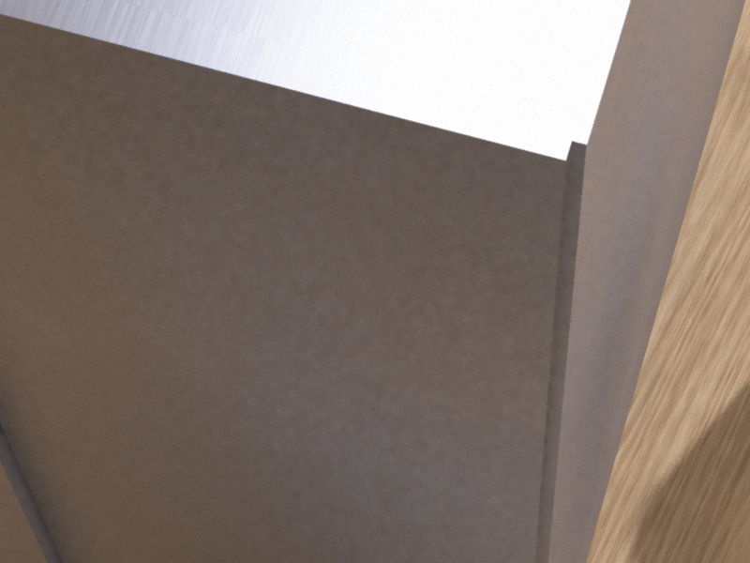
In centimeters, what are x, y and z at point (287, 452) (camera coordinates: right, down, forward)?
(-2.8, 5.4, 87.9)

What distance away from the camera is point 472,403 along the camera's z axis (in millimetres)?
788

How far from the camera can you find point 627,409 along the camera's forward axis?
4.005ft

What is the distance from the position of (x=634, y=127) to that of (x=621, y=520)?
0.473 metres

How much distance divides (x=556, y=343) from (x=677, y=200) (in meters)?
0.428

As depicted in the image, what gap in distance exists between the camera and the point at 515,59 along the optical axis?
63.7cm

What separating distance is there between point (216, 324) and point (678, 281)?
506 millimetres

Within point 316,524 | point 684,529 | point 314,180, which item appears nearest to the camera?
point 314,180

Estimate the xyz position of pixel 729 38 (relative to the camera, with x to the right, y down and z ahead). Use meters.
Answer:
(0.160, -0.110, 1.252)

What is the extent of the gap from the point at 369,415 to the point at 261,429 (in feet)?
0.180

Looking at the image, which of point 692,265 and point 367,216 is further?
point 692,265

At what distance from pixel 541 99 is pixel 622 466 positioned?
24.16 inches

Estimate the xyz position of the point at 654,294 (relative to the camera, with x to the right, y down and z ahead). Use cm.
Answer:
(12.0, 0.5, 118.5)

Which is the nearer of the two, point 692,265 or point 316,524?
point 316,524

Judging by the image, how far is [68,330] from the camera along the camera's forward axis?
0.835 metres

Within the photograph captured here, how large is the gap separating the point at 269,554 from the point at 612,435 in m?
0.207

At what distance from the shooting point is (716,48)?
1.149 metres

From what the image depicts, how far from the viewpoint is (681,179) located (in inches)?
45.04

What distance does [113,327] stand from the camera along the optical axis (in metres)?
0.821

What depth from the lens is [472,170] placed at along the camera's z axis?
646 mm

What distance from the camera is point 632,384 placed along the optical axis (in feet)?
3.936

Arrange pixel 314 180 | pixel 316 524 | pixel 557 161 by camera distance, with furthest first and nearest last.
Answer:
pixel 316 524 > pixel 314 180 > pixel 557 161

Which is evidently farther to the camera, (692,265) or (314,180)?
(692,265)
